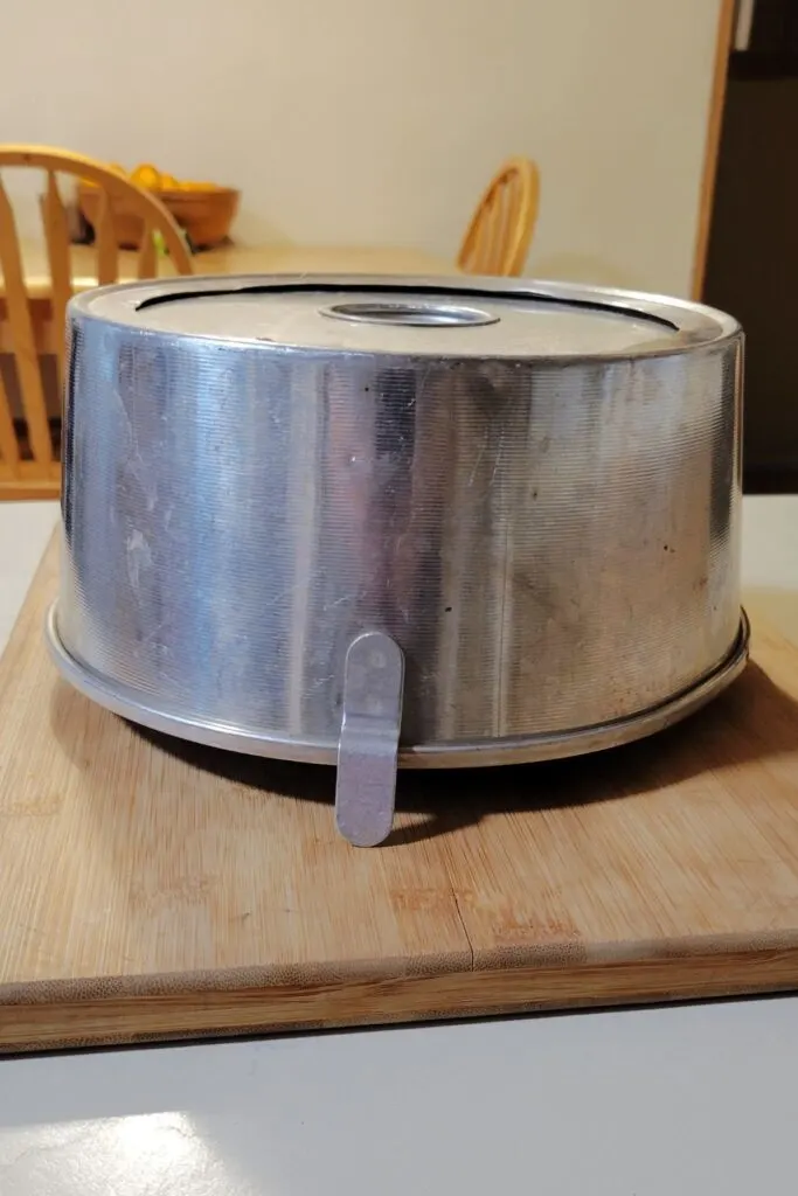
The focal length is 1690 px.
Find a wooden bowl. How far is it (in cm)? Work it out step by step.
Position in the image: (182, 206)
Opposite edges: (81, 209), (235, 215)
Span in the image = √((235 - 81)² + (215 - 209)²) = 154 px
True span ≈ 29.0 cm
Depth = focal length × true span / span in the image = 1690 × 29.0 / 154 = 318.2 cm
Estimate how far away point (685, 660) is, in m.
1.687
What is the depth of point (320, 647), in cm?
161.7
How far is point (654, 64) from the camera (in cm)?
352.0
